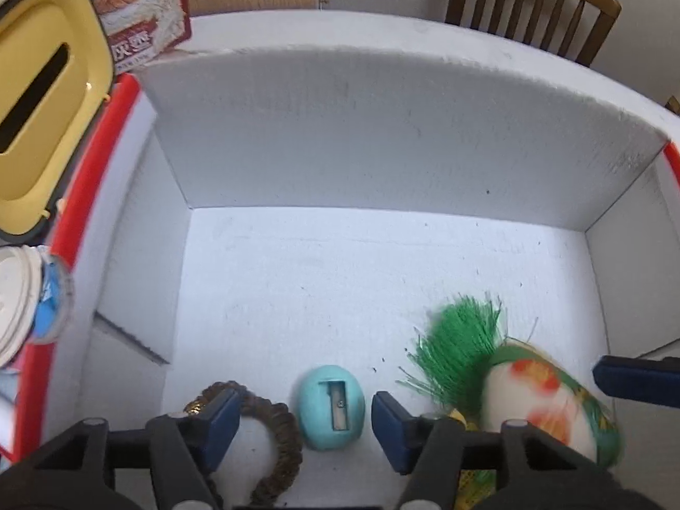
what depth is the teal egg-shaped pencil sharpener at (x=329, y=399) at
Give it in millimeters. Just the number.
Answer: 174
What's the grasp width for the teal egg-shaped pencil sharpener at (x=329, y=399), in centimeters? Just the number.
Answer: 3.2
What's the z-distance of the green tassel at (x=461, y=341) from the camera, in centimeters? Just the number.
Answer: 20.0
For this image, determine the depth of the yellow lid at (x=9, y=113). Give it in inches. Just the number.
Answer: 6.2
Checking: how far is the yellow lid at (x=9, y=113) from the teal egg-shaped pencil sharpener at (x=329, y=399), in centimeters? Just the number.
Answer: 24.9
